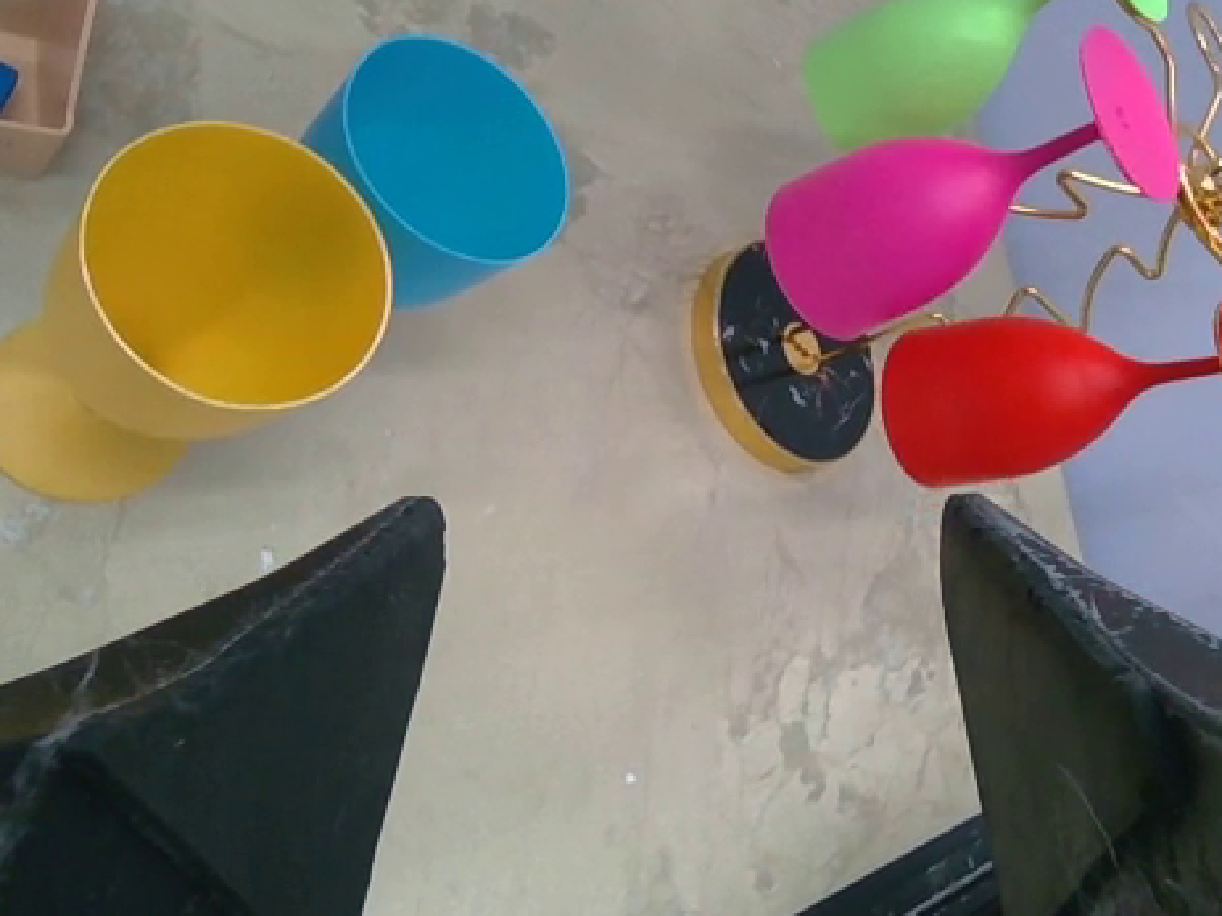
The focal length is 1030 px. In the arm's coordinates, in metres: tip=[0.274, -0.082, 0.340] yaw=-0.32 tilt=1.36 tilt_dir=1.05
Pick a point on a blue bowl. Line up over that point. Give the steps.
Blue bowl: pixel (431, 130)
Going straight down, the gripper lands at: (78, 707)
Gap right in the picture: about 0.036 m
Gap up in the picture: about 0.196 m
Picture right, in the arm's axes = (cos(yaw), sin(yaw)) = (cos(-0.32), sin(-0.32)) = (0.949, -0.315)
Picture up, in the arm's axes = (-sin(yaw), cos(yaw)) = (0.315, 0.949)
Move = gap right * picture right + gap up * picture up = 0.036 * (0.949, -0.315) + 0.196 * (0.315, 0.949) = (0.096, 0.175) m
Target = tip + move = (0.274, -0.082) + (0.096, 0.175) = (0.370, 0.093) m
Length of the move = sqrt(0.096^2 + 0.175^2) = 0.200 m
Already lined up (within 0.02 m)? 0.200 >= 0.02, so no
